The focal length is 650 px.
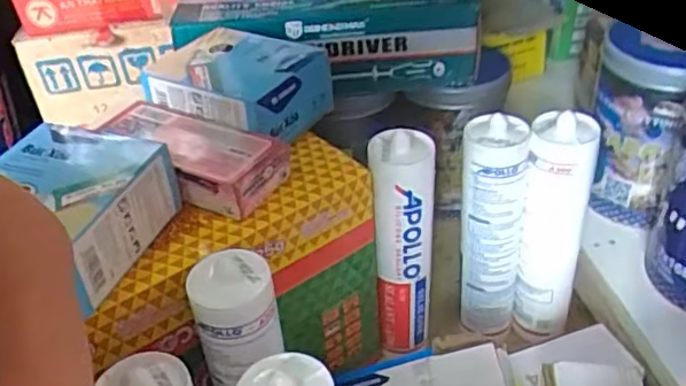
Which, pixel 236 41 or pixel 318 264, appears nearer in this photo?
pixel 318 264

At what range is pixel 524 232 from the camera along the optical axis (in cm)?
53.3

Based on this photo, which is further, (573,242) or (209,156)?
(573,242)

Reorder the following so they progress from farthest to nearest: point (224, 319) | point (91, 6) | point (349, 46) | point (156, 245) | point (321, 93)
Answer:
point (91, 6) → point (349, 46) → point (321, 93) → point (156, 245) → point (224, 319)

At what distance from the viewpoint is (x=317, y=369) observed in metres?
0.324

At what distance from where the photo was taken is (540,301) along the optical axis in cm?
56.2

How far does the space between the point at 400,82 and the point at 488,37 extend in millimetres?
172

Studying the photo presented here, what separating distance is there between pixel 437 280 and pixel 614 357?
0.258 metres

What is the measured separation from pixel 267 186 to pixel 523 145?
190mm

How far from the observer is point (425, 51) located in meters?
0.612

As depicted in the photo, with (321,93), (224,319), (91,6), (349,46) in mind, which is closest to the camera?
(224,319)

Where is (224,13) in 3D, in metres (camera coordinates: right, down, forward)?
(-0.112, -0.169, 0.616)

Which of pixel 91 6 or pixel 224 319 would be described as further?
pixel 91 6

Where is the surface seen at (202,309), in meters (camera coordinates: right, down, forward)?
(-0.079, 0.065, 0.367)

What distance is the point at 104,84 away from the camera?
0.726 meters

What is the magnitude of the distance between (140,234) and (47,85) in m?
0.403

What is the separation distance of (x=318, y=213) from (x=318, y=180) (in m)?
0.023

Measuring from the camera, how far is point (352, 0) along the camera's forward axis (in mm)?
606

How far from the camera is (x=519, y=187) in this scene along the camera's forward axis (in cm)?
49.3

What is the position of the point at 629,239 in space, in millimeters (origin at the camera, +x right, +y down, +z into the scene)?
(261, 42, 595)

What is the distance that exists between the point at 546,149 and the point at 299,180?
7.28 inches

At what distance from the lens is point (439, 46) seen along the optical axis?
0.609 meters

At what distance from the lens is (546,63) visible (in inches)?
32.95
